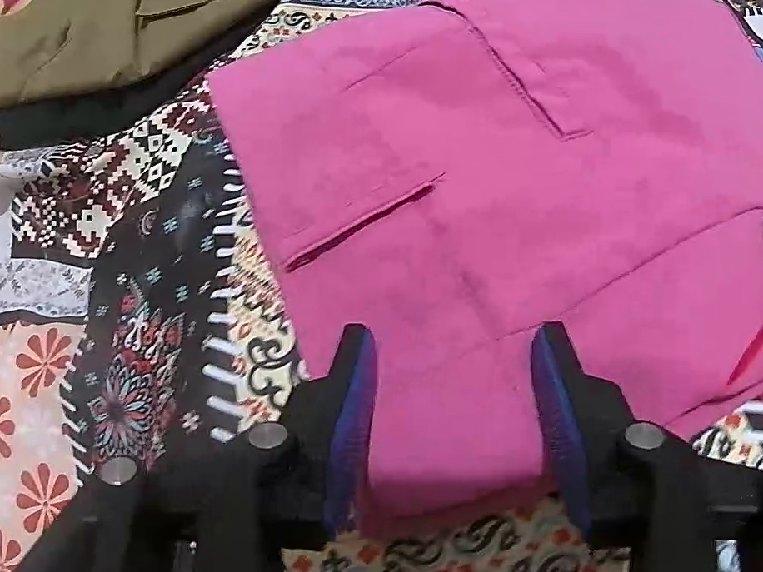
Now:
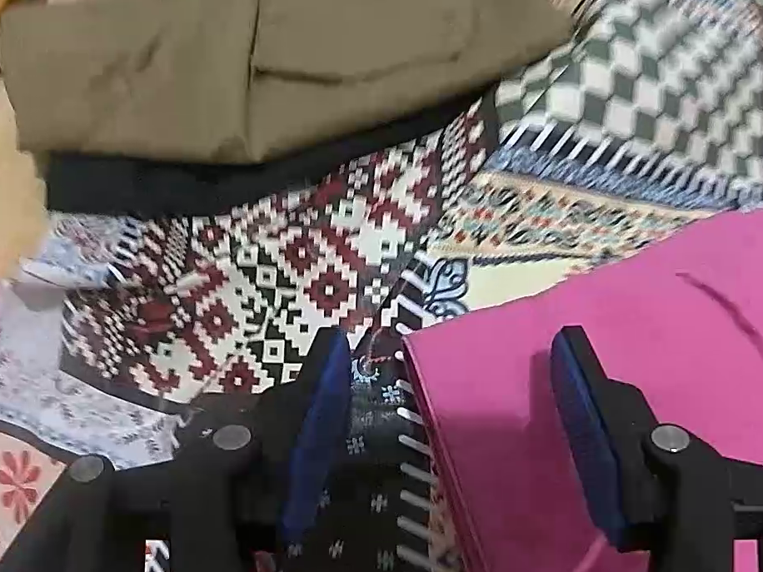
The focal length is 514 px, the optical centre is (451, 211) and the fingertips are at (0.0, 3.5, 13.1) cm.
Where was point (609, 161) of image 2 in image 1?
out of view
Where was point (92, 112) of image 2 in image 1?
[24, 75]
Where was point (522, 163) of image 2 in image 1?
out of view
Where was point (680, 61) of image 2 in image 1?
out of view
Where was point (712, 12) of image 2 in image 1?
out of view
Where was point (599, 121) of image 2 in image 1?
out of view
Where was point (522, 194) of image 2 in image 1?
[311, 16]
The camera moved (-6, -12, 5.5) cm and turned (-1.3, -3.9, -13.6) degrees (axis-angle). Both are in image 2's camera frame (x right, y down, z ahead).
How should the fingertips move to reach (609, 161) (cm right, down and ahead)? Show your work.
In image 1: out of view, so can't triangulate
Depth by eye ≈ 21.9 cm
Right of the camera ≈ 7.0 cm
Down from the camera ≈ -2.2 cm
From the fingertips = (right, down, depth) − fingertips = (7.0, -2.2, 21.9) − (0.0, 3.5, 13.1) = (7.0, -5.7, 8.8) cm
Would closing now pinch that exact spot? no
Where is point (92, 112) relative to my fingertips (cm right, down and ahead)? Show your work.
In image 1: (24, 75)
Lens distortion: too large to triangulate
Depth by eye ≈ 22.9 cm
Right of the camera ≈ -19.9 cm
Down from the camera ≈ -5.5 cm
From the fingertips = (right, down, depth) − fingertips = (-19.9, -5.5, 22.9) − (0.0, 3.5, 13.1) = (-19.9, -9.0, 9.8) cm
Would closing now pinch that exact spot? no
